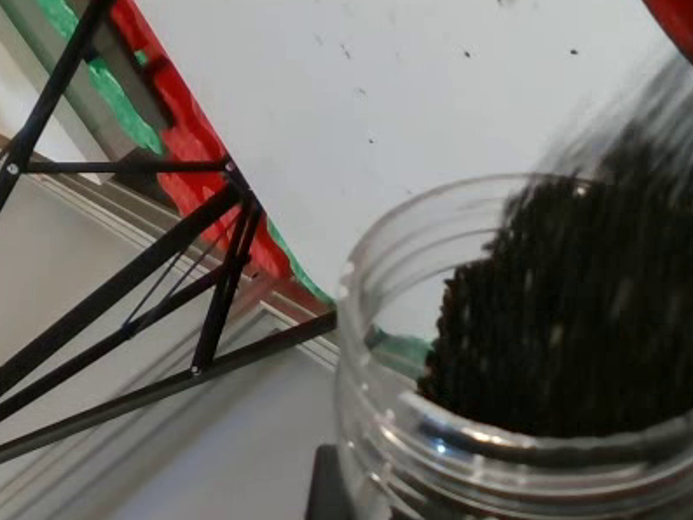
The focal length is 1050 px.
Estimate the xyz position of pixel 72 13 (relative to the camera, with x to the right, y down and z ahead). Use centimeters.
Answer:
(-28.3, -25.5, 110.1)

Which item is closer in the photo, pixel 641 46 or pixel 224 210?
pixel 641 46

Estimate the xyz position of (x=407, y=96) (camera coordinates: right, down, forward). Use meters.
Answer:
(0.030, -0.080, 0.523)

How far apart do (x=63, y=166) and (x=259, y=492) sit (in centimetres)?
36.9

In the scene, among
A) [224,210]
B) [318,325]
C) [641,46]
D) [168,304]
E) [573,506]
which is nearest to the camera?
[573,506]

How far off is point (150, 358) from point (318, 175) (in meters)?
0.57

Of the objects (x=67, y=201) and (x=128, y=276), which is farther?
(x=67, y=201)

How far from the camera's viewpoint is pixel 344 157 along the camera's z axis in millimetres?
640

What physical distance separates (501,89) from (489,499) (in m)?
0.34

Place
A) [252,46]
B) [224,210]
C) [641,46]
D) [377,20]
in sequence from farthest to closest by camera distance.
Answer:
[224,210] > [252,46] > [377,20] > [641,46]

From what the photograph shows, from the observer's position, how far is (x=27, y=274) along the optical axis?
1743 millimetres

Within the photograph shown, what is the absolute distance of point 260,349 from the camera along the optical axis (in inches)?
34.38

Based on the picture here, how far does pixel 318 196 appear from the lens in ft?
2.36

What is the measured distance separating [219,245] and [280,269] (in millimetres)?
143

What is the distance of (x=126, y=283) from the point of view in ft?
3.08

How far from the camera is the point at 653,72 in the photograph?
1.210 feet

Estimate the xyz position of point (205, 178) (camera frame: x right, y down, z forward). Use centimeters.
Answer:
(-15.7, -9.0, 117.0)

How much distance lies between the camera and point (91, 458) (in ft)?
3.66

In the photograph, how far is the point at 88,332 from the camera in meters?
1.36

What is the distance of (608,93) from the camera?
1.302ft

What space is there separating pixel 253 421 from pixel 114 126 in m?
0.42

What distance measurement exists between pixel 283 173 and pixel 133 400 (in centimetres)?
24.6
